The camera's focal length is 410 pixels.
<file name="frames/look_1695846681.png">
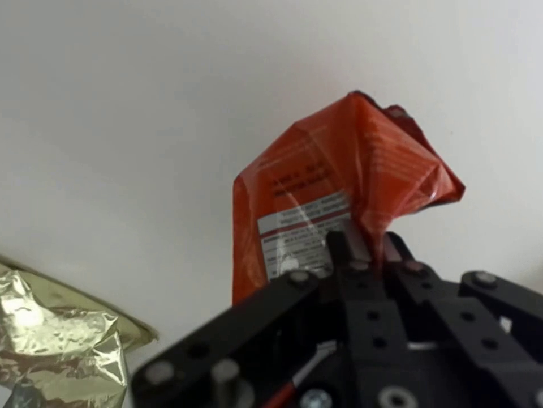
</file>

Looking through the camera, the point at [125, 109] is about 246 millimeters away.
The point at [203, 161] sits 270 millimeters from the camera.
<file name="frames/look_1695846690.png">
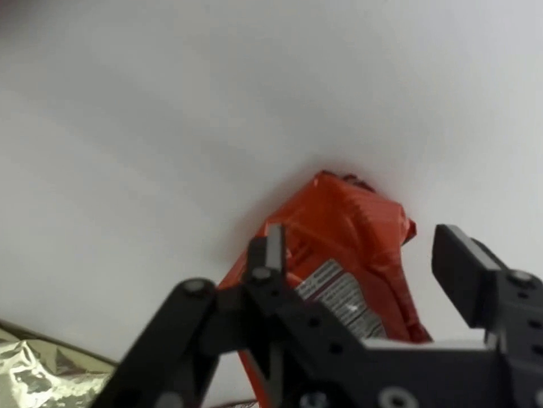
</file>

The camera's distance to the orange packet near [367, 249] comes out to 171 millimeters.
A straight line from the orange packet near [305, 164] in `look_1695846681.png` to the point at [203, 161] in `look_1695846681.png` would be 117 millimeters long.
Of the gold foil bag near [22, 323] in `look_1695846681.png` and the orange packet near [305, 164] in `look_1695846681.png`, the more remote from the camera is the gold foil bag.
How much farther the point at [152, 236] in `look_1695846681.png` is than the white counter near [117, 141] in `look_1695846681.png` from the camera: 59 millimeters.
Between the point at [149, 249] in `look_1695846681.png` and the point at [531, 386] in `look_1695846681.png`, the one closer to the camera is the point at [531, 386] in `look_1695846681.png`.
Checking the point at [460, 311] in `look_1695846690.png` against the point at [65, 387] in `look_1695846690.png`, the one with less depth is the point at [460, 311] in `look_1695846690.png`.
